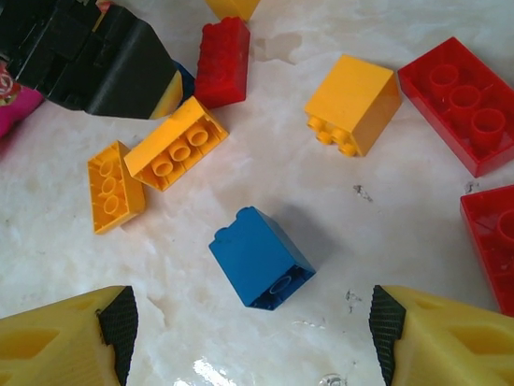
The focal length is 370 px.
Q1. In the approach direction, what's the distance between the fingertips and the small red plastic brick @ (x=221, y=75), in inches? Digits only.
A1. 7.2

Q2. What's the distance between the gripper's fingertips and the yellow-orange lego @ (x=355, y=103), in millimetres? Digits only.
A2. 124

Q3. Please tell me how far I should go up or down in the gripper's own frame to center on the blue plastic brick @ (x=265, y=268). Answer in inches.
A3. down: 1.8

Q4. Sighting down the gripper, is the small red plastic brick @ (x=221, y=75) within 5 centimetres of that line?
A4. Yes

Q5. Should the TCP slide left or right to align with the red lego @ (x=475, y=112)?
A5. right

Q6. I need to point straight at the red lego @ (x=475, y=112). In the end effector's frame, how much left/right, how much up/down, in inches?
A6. right: 4.0, up: 0.9

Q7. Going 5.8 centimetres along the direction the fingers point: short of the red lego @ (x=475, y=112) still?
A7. Yes

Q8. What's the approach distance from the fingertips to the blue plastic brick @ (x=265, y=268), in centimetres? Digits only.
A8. 6.5

